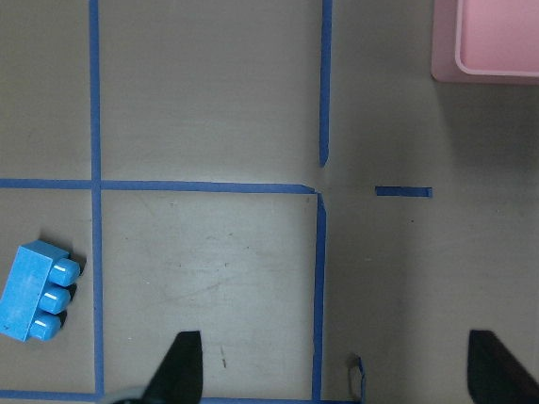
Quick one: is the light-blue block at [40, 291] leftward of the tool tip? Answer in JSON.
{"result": true}

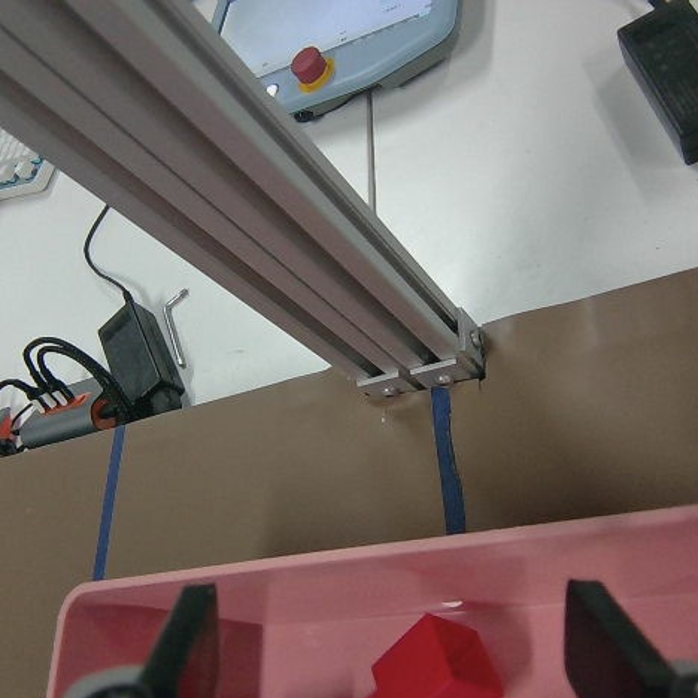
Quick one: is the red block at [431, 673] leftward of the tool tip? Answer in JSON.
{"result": false}

